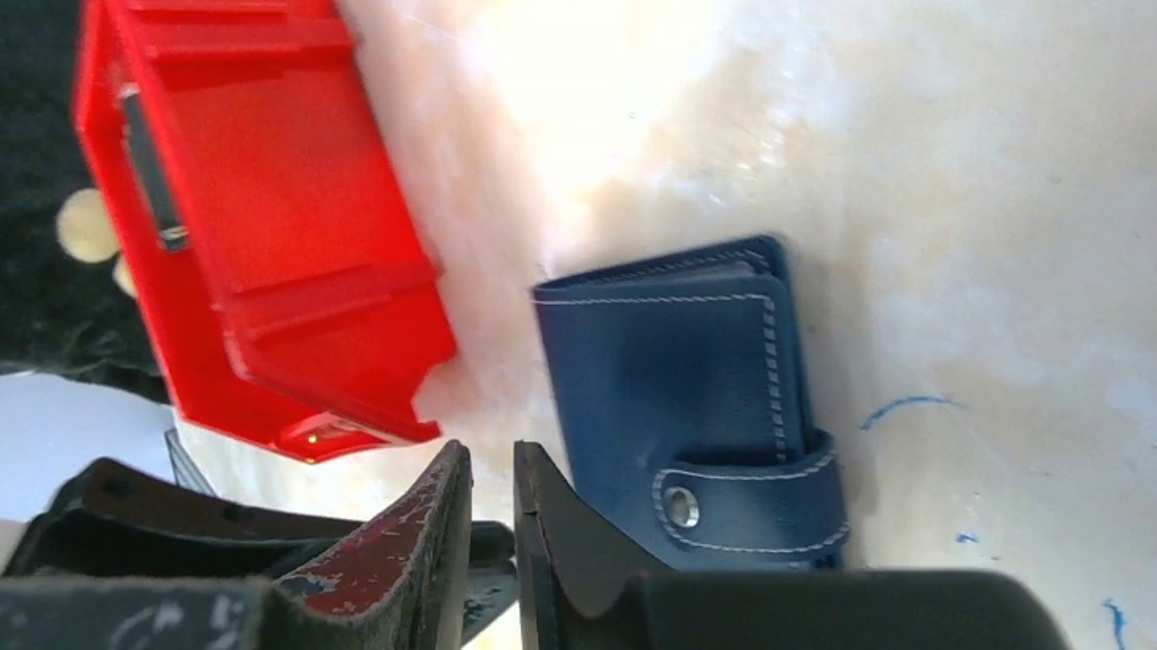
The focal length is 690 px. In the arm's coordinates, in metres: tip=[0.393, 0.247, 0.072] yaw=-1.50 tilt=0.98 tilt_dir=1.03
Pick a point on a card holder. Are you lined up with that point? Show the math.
Card holder: pixel (700, 452)
Going straight down, the gripper lands at: (614, 404)
Offset right in the image ≈ 0.027 m
Offset up in the image ≈ -0.003 m
Image right, in the arm's axes = (cos(yaw), sin(yaw)) = (cos(-1.50), sin(-1.50)) = (0.071, -0.997)
Image up, in the arm's axes = (-sin(yaw), cos(yaw)) = (0.997, 0.071)
Move = offset right × image right + offset up × image up = 0.027 × (0.071, -0.997) + (-0.003) × (0.997, 0.071) = (-0.001, -0.027) m
Target = tip + move = (0.393, 0.247) + (-0.001, -0.027) = (0.392, 0.220) m
Distance to move = √((-0.001)² + (-0.027)²) = 0.027 m
Lined up (within 0.02 m)? 0.027 ≥ 0.02, so no
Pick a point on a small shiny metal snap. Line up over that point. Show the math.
Small shiny metal snap: pixel (681, 502)
Going straight down, the gripper lands at: (614, 404)
Offset right in the image ≈ 0.026 m
Offset up in the image ≈ -0.014 m
Image right, in the arm's axes = (cos(yaw), sin(yaw)) = (cos(-1.50), sin(-1.50)) = (0.071, -0.997)
Image up, in the arm's axes = (-sin(yaw), cos(yaw)) = (0.997, 0.071)
Move = offset right × image right + offset up × image up = 0.026 × (0.071, -0.997) + (-0.014) × (0.997, 0.071) = (-0.012, -0.027) m
Target = tip + move = (0.393, 0.247) + (-0.012, -0.027) = (0.381, 0.220) m
Distance to move = √((-0.012)² + (-0.027)²) = 0.030 m
Lined up before moving (within 0.02 m)? 0.030 ≥ 0.02, so no
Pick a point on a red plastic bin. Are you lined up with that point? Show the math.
Red plastic bin: pixel (295, 317)
Going straight down, the gripper lands at: (614, 404)
Offset right in the image ≈ -0.092 m
Offset up in the image ≈ 0.008 m
Image right, in the arm's axes = (cos(yaw), sin(yaw)) = (cos(-1.50), sin(-1.50)) = (0.071, -0.997)
Image up, in the arm's axes = (-sin(yaw), cos(yaw)) = (0.997, 0.071)
Move = offset right × image right + offset up × image up = -0.092 × (0.071, -0.997) + 0.008 × (0.997, 0.071) = (0.001, 0.092) m
Target = tip + move = (0.393, 0.247) + (0.001, 0.092) = (0.394, 0.339) m
Distance to move = √(0.001² + 0.092²) = 0.092 m
Lined up (within 0.02 m)? 0.092 ≥ 0.02, so no
